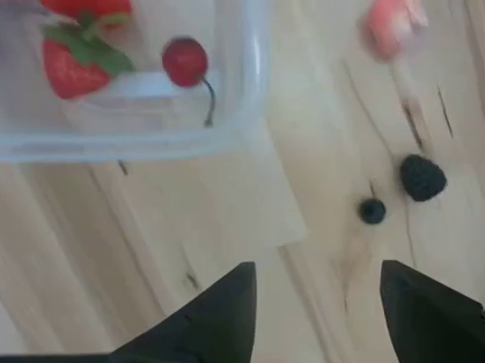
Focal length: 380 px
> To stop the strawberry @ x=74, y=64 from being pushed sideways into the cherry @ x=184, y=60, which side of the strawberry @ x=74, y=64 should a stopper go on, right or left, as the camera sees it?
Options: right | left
right
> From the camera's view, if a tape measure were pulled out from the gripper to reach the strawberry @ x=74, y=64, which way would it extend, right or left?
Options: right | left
left
